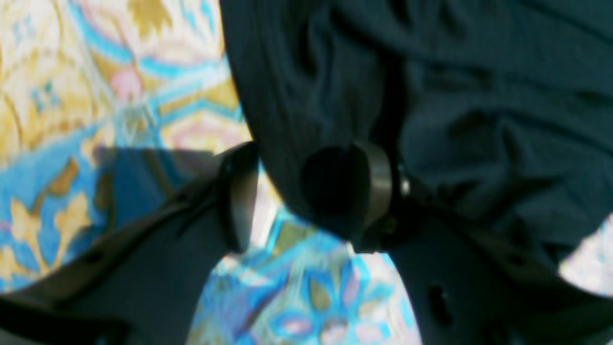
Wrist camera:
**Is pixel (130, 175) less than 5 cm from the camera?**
no

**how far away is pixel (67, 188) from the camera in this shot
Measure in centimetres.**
approx. 9.5 cm

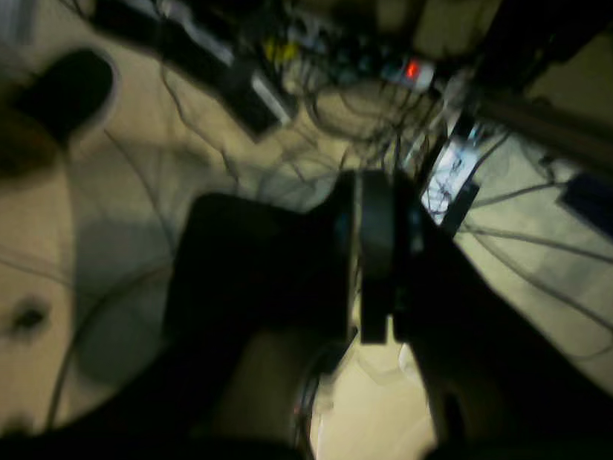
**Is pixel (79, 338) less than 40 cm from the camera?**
no

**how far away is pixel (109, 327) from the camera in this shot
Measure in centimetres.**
approx. 68.8 cm

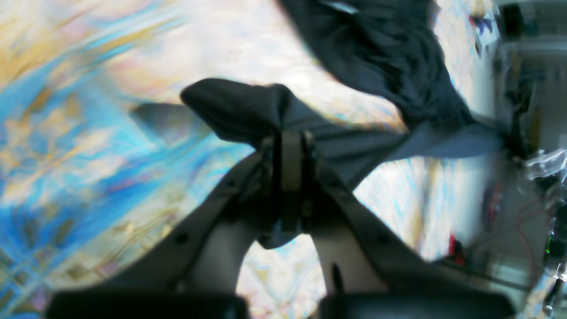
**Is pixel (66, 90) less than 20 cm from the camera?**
yes

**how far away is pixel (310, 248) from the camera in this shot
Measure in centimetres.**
approx. 27.2 cm

